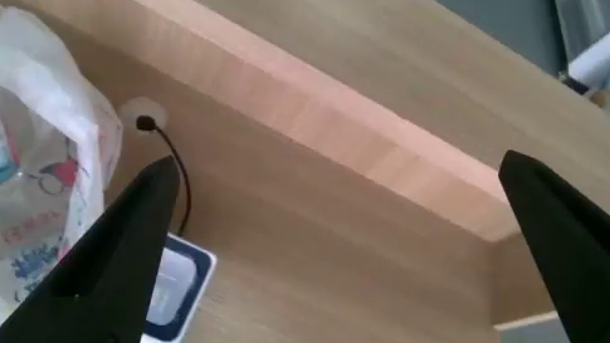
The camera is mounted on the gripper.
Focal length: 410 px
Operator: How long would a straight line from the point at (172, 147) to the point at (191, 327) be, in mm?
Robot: around 210 millimeters
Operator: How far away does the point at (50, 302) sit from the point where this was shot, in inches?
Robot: around 2.9 inches
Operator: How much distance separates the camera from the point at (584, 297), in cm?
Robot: around 8.3 centimeters
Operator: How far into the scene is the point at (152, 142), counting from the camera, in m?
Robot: around 0.489 meters
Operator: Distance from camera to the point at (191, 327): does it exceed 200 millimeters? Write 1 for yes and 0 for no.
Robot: 1
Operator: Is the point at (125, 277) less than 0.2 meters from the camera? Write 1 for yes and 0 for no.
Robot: 1
